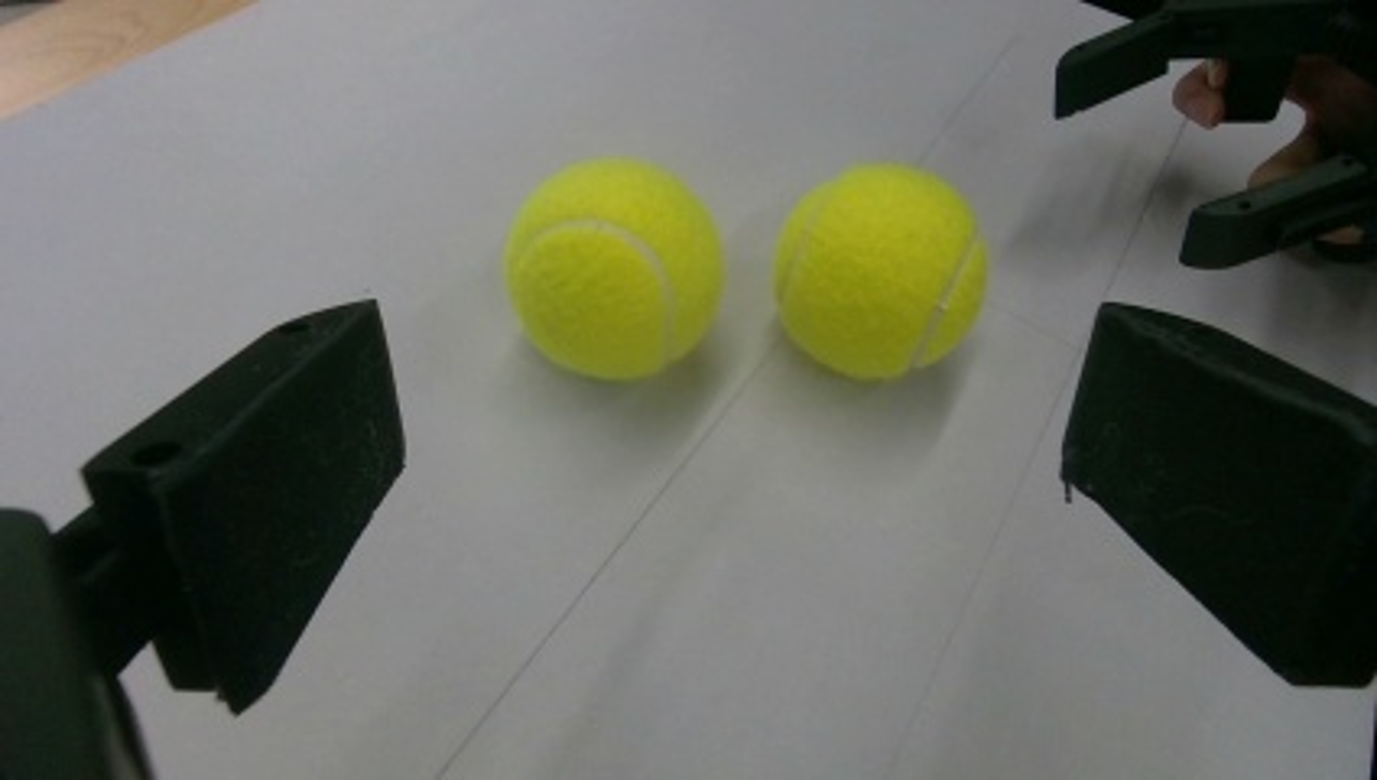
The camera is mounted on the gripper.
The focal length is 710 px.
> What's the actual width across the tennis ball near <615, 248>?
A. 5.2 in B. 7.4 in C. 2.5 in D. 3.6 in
C
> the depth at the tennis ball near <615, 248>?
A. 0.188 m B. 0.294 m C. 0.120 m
A
